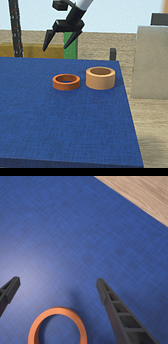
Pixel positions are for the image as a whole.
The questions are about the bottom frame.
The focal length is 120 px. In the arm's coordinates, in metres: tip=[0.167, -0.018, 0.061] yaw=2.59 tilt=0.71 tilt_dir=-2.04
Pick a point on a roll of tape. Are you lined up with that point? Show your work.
Roll of tape: at (55, 310)
Spot straight below the gripper: (65, 286)
Error right in the picture ≈ -0.015 m
Error up in the picture ≈ -0.041 m
Picture right, in the arm's axes = (cos(yaw), sin(yaw)) = (cos(2.59), sin(2.59)) = (-0.852, 0.524)
Picture up, in the arm's axes = (-sin(yaw), cos(yaw)) = (-0.524, -0.852)
Move = error right * picture right + error up * picture up = -0.015 * (-0.852, 0.524) + (-0.041) * (-0.524, -0.852) = (0.034, 0.027) m
New position = tip + move = (0.167, -0.018) + (0.034, 0.027) = (0.201, 0.009) m
Length of the move = sqrt(0.034^2 + 0.027^2) = 0.043 m
Lined up (within 0.02 m)? 0.043 >= 0.02, so no
